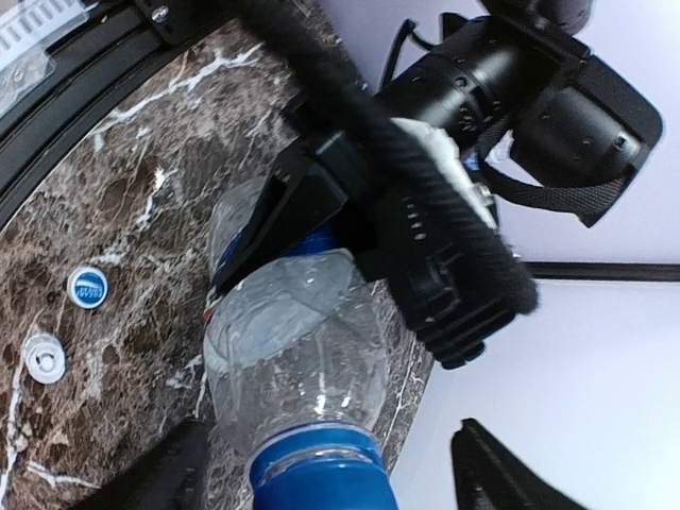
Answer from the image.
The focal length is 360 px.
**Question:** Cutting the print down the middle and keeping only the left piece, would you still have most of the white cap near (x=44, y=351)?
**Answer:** Yes

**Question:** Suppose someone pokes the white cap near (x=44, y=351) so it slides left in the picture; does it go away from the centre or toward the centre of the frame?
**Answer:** Away from the centre

